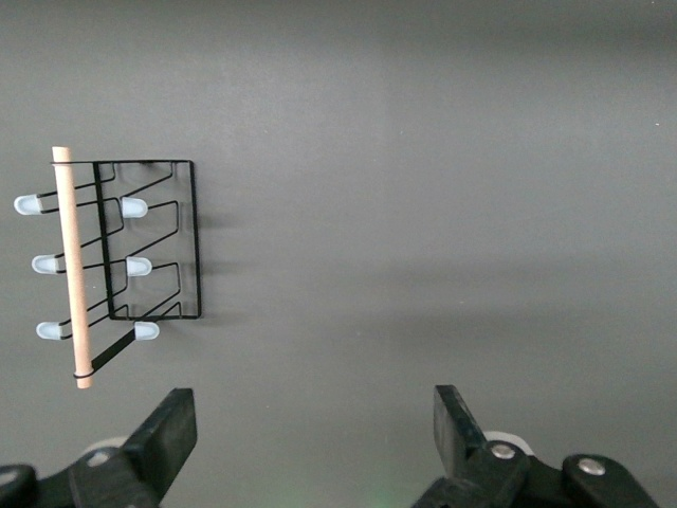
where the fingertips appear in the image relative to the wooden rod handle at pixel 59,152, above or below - Below.
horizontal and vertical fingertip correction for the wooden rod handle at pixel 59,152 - Left: 23.3 cm and up: 13.6 cm.
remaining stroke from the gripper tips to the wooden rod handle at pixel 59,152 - 19.8 cm.
